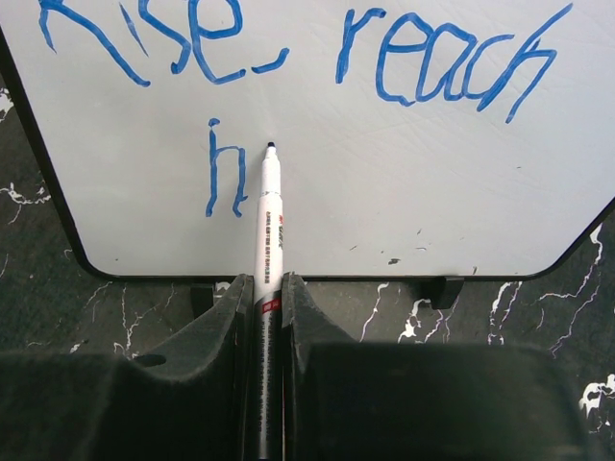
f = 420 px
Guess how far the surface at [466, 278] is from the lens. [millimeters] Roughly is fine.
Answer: approximately 276 mm
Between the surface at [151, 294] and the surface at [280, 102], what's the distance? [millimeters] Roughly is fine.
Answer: approximately 159 mm
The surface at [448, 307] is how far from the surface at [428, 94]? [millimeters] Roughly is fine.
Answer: approximately 162 mm
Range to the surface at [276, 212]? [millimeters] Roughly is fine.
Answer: approximately 158 mm
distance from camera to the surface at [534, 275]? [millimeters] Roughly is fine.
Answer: approximately 281 mm
